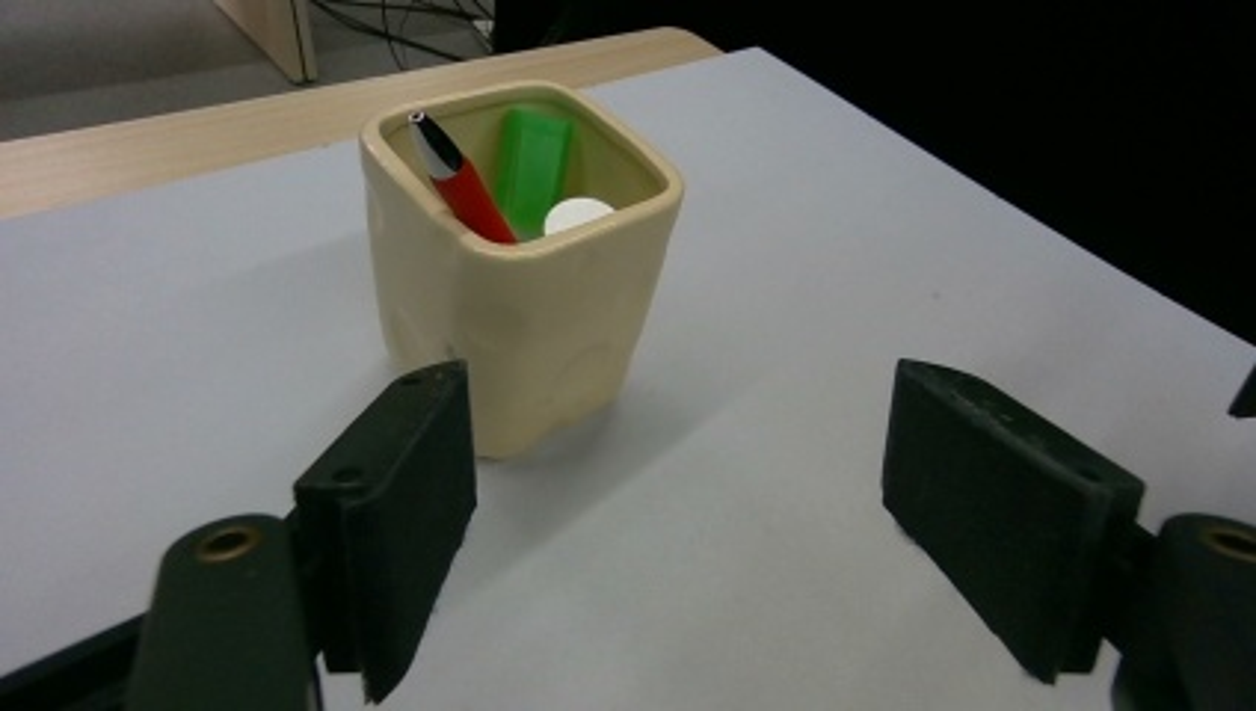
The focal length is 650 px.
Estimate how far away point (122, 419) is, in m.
0.237
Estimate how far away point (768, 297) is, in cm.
35.6
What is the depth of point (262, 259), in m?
0.302
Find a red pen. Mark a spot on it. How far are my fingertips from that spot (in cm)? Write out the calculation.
Where the fingertips would meet: pixel (682, 398), depth ≈ 11.4 cm
Red pen: pixel (451, 170), depth ≈ 16.1 cm
Ahead = object depth - fingertip depth = 16.1 - 11.4 = 4.7 cm
Right of the fingertips ≈ -5.4 cm
Down from the fingertips ≈ -5.4 cm
Straight-line distance = √(ahead² + right² + down²) = √(4.7² + (-5.4)² + (-5.4)²) = 9.0 cm
